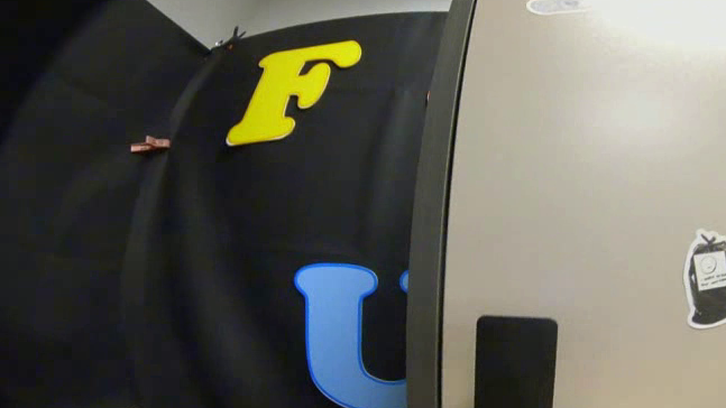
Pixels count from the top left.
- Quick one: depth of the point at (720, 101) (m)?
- Approx. 0.136 m.
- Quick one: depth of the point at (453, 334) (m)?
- Approx. 0.166 m.
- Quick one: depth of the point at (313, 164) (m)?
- Approx. 0.688 m.
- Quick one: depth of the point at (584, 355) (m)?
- Approx. 0.133 m.
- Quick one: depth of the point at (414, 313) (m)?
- Approx. 0.175 m.
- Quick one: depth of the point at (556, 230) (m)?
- Approx. 0.159 m.
